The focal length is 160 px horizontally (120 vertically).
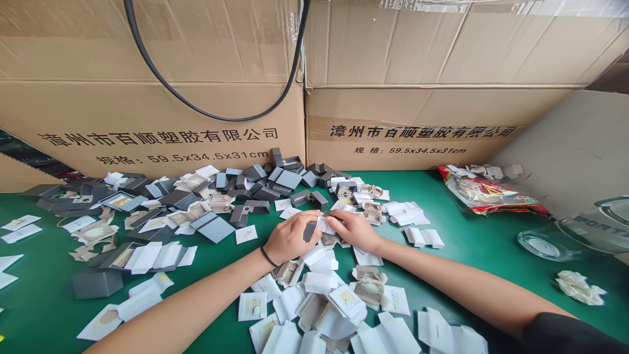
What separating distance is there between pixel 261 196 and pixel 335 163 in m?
0.252

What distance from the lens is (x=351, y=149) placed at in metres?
0.442

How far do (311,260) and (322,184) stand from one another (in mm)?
245

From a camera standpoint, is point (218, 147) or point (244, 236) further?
point (218, 147)

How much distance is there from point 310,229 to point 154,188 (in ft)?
1.361

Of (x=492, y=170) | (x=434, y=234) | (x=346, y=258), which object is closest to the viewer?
(x=346, y=258)

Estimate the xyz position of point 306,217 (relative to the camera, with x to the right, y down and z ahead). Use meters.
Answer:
(-0.012, 0.086, 0.255)

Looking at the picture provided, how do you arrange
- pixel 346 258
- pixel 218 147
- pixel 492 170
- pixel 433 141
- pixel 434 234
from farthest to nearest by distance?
pixel 492 170 → pixel 433 141 → pixel 218 147 → pixel 434 234 → pixel 346 258

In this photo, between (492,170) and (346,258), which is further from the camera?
(492,170)

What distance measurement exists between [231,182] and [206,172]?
0.074 metres

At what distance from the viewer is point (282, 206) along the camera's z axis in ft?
1.294

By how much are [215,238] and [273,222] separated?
11.4 cm

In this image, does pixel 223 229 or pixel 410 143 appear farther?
pixel 410 143

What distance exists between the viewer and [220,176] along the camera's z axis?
1.326 ft

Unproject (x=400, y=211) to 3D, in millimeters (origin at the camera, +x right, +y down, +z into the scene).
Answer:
(212, 109, 385)

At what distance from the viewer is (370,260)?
0.292 m

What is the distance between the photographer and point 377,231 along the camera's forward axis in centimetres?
35.4

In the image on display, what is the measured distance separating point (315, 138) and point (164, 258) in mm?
430

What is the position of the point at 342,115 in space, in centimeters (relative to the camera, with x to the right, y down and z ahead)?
(6.5, -18.7, 35.3)

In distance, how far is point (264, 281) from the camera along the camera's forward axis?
0.245 m

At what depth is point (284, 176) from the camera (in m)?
0.368

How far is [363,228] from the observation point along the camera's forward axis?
28.3 cm

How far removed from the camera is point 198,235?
13.01 inches
